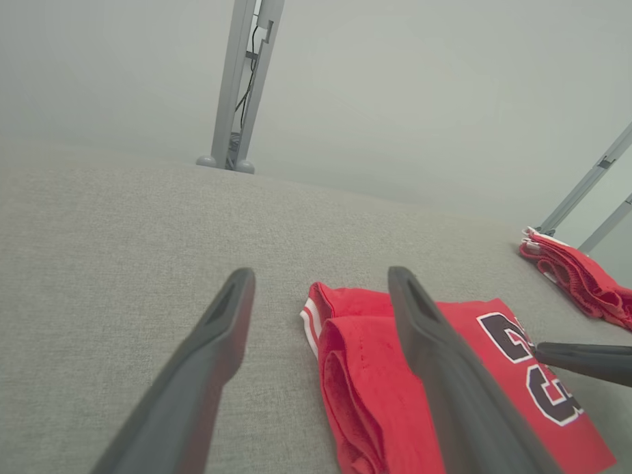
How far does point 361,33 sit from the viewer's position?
58.7 centimetres

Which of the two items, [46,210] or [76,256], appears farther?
[46,210]

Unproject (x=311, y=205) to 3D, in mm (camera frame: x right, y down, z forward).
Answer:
(-6, -38, 408)

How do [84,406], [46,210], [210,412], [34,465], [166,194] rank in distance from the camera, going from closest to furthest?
[210,412], [34,465], [84,406], [46,210], [166,194]

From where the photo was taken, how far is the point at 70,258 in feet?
0.77

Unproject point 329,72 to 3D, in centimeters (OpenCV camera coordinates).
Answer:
(2.4, -30.8, 62.2)

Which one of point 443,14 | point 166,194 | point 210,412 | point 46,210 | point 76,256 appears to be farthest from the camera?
point 443,14

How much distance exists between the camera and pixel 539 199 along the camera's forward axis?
987 millimetres

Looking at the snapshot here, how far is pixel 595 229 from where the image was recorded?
3.212 feet

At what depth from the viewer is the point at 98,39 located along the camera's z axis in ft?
1.66

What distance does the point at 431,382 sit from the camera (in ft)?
0.24

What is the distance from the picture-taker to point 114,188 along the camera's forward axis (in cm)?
31.8

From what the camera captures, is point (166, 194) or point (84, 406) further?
point (166, 194)

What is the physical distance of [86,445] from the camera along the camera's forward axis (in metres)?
0.16

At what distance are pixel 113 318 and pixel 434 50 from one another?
68.8 centimetres

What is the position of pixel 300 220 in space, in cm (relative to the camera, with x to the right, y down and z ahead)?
(-1.8, -1.8, 36.7)

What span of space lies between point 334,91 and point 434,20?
221mm

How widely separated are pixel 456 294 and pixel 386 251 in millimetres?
84

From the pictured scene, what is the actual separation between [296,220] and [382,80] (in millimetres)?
436

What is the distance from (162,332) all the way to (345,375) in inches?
4.57

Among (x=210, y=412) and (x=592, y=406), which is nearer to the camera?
(x=210, y=412)

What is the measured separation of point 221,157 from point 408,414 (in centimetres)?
61.3

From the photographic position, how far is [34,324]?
193 mm
